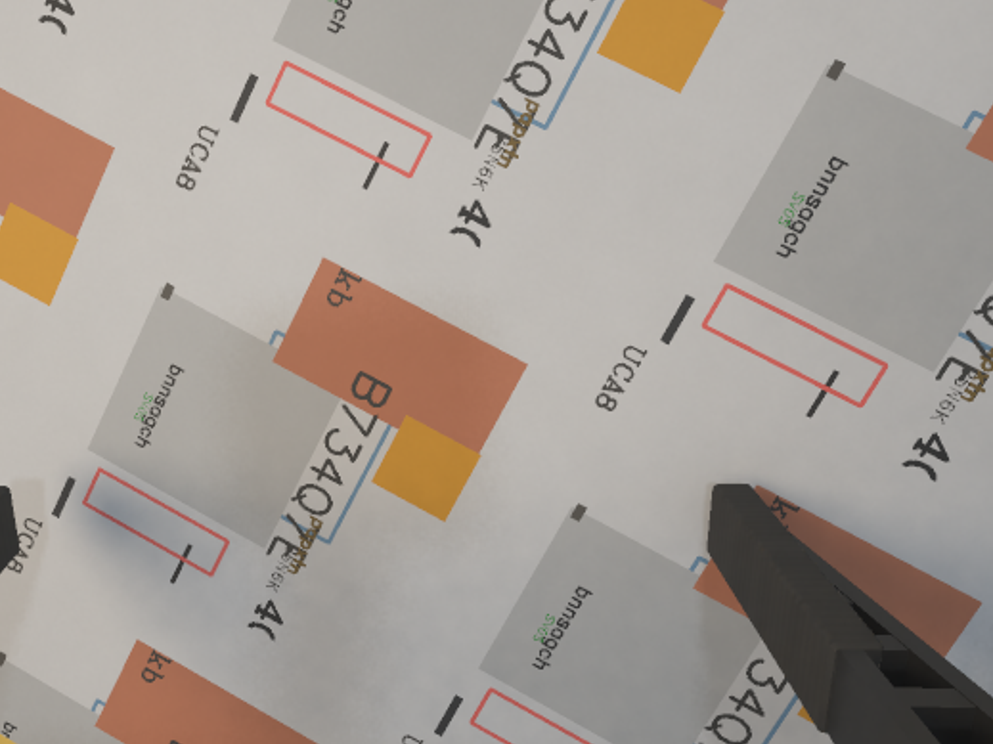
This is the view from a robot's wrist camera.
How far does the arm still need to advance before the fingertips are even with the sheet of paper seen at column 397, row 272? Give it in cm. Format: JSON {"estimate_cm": 1.2}
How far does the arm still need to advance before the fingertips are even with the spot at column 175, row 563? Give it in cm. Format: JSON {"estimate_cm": 0.9}
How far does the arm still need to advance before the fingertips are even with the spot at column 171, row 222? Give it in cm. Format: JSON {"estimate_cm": 1.8}
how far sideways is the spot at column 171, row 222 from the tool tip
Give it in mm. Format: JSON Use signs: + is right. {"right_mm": -31}
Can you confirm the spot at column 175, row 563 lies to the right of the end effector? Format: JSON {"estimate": false}
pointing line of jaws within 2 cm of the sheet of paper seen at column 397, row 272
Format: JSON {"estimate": false}
